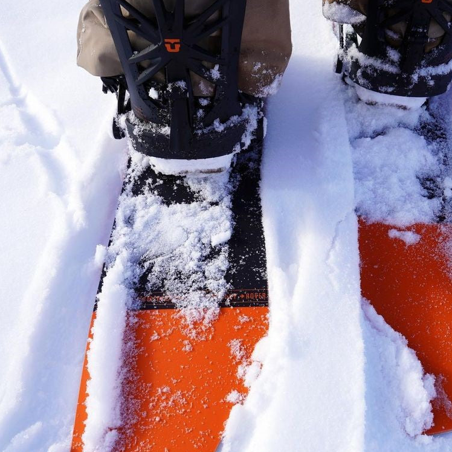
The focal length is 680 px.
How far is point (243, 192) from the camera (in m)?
0.838
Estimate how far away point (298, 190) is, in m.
0.834
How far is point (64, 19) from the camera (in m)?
1.041
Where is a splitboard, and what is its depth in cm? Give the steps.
Pixel: (431, 275)
Edge pixels: (428, 102), (443, 431)
Size in the image = √((443 - 428)² + (431 - 102)²) = 329 px
Actual size ≈ 38.0 cm
Depth = focal length · actual size / size in the image = 680 · 38.0 / 329 = 78.5 cm
